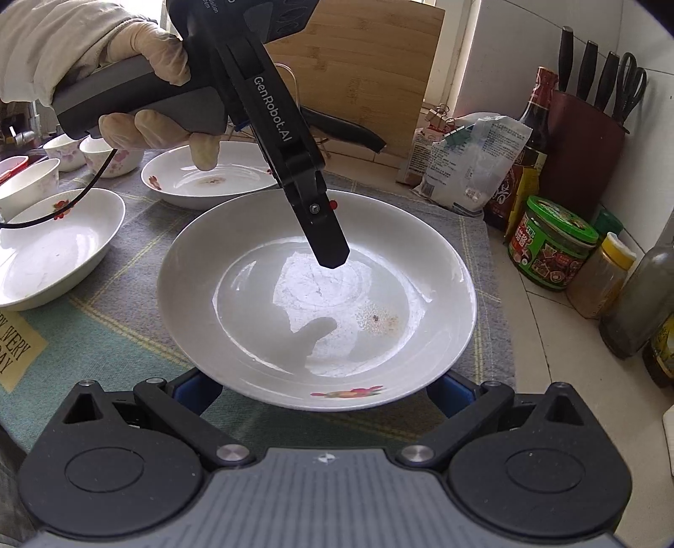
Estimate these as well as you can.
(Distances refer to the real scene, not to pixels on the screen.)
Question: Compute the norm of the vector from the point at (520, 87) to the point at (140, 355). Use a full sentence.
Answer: Measured in 3D, the distance from the point at (520, 87) to the point at (140, 355) is 58.6 cm.

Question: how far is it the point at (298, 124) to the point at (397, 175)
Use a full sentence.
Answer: The point at (397, 175) lies at a distance from the point at (298, 124) of about 36.7 cm.

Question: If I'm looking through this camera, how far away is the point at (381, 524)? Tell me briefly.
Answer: The depth of the point at (381, 524) is 3.9 cm.

